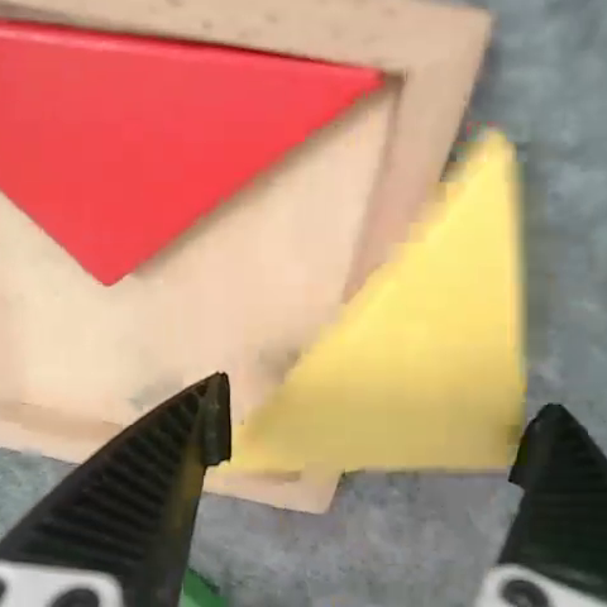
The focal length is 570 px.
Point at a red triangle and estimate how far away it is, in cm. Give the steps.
Location: (116, 138)
Opposite edges: (91, 271), (120, 36)
Apparent span = sqrt((120 - 91)^2 + (271 - 36)^2) = 237 px
Actual span ≈ 5.1 cm
Depth = focal length * actual span / apparent span = 570 * 5.1 / 237 = 12.3 cm
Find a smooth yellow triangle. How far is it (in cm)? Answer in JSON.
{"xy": [411, 385], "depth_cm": 13.5}
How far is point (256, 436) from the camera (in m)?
0.15
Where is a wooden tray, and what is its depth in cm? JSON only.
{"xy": [1, 348], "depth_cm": 15.7}
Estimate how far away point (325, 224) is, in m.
0.13
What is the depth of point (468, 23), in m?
0.10
